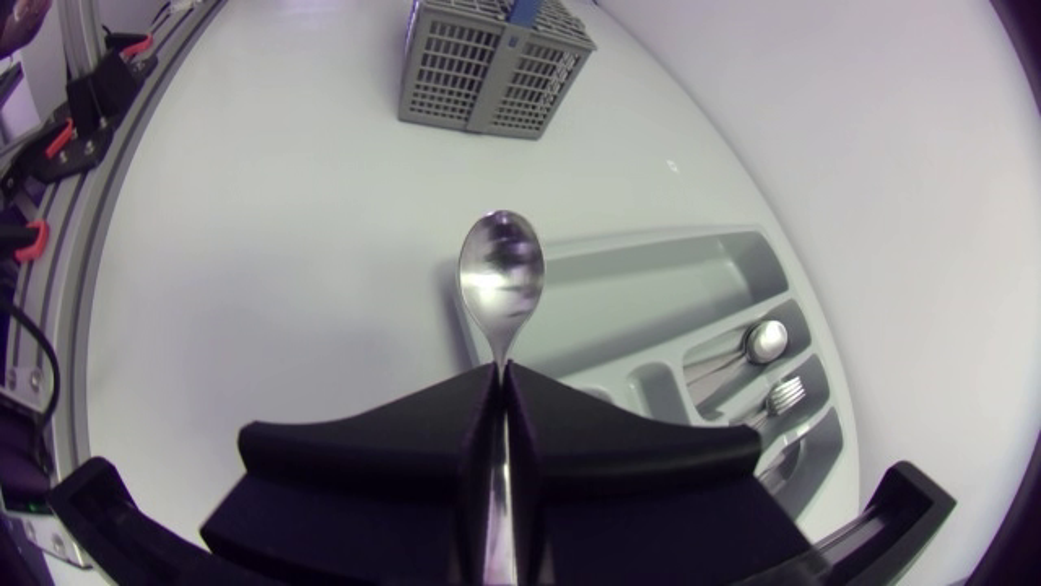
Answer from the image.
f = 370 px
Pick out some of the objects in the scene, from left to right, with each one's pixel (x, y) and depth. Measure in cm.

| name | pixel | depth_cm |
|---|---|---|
| gray plastic cutlery basket | [496, 67] | 26.0 |
| gray cutlery tray | [617, 321] | 27.8 |
| silver metal fork | [783, 397] | 28.9 |

